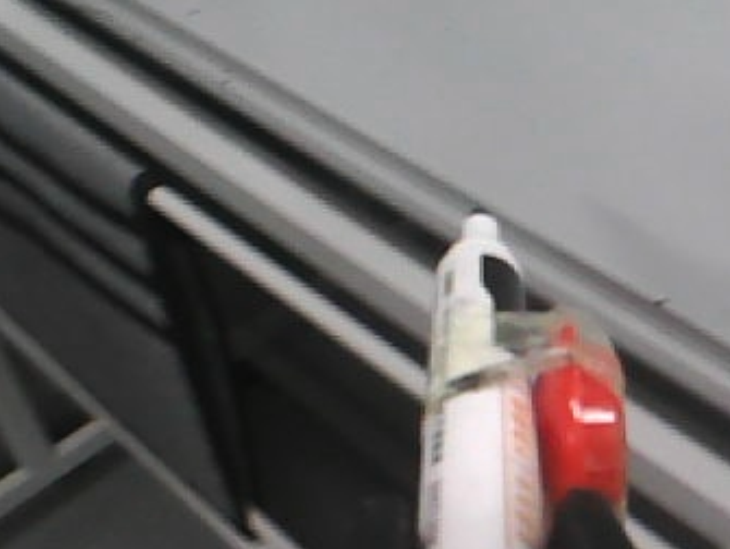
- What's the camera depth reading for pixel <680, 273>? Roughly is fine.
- about 10 inches
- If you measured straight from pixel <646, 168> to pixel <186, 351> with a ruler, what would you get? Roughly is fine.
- about 15 inches
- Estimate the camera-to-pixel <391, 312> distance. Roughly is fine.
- about 15 inches
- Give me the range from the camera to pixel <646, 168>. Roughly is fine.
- about 10 inches
